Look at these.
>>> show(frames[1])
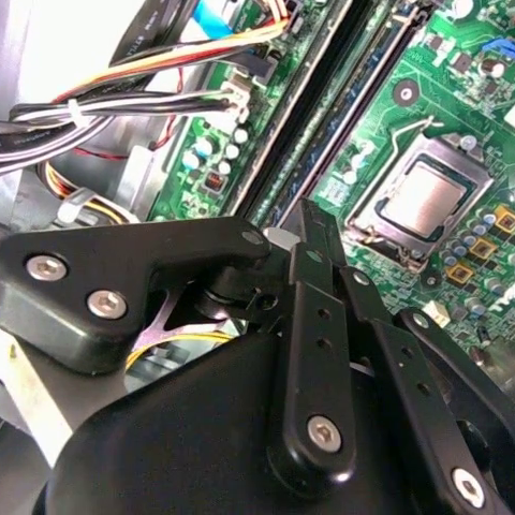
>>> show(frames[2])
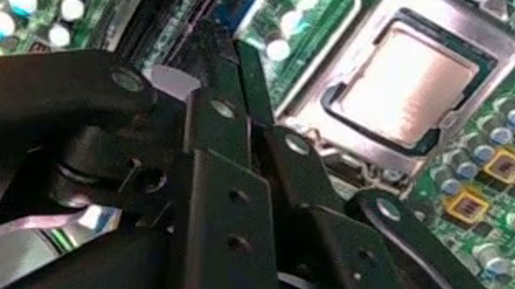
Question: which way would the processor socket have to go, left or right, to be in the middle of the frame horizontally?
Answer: Left

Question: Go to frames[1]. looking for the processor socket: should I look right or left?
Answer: Right

